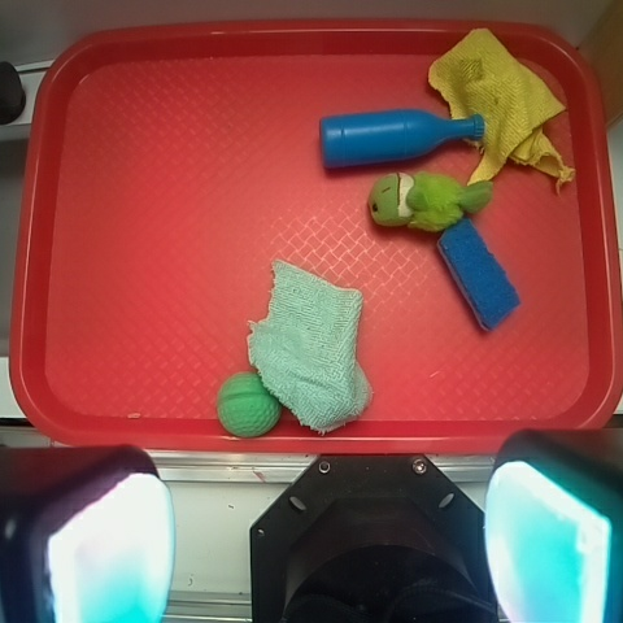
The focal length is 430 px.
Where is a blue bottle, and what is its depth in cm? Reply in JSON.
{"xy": [388, 135], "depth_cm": 27.9}
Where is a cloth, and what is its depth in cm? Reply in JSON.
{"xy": [478, 77], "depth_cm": 28.3}
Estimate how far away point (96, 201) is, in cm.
30.6
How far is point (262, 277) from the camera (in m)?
0.296
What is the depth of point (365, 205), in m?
0.298
